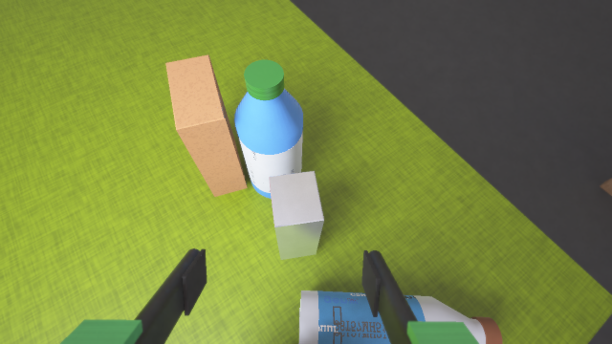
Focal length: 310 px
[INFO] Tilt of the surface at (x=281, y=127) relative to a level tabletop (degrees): 62
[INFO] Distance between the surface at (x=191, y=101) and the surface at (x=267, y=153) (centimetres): 7.6
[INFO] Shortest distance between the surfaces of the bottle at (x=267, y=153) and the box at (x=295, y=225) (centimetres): 2.8
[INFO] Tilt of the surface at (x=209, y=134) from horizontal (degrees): 90
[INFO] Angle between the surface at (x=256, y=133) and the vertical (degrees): 28
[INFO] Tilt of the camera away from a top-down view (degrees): 28
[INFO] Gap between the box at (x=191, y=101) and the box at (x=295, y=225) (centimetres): 5.5
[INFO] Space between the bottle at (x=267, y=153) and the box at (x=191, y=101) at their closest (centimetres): 0.6
